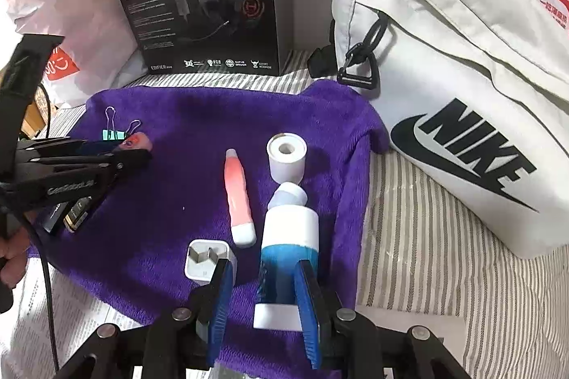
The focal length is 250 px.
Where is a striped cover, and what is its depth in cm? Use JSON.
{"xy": [422, 253], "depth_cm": 16.6}
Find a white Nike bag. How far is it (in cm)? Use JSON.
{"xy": [463, 88], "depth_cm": 11.5}
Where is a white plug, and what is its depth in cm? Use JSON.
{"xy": [208, 261], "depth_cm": 14.8}
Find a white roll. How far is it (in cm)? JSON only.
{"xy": [287, 155], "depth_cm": 18.0}
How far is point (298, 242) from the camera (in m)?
0.142
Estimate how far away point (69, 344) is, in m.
0.148
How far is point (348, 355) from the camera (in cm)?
6.1
